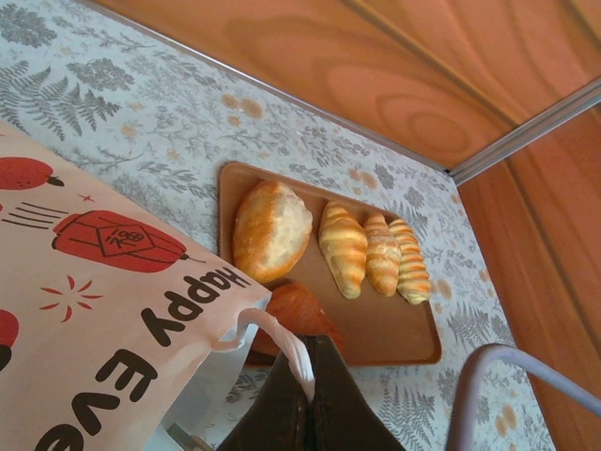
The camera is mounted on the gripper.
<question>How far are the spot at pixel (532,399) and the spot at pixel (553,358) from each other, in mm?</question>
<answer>approximately 102 millimeters</answer>
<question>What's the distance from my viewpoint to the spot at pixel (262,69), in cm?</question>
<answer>approximately 66.0 centimeters</answer>
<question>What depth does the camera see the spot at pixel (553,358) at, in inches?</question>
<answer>approximately 29.1 inches</answer>
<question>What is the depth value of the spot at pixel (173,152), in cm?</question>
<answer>approximately 46.3 centimeters</answer>
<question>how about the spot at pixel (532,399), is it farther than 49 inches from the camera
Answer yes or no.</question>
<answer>no</answer>
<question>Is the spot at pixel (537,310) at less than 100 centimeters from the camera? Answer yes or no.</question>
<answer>yes</answer>
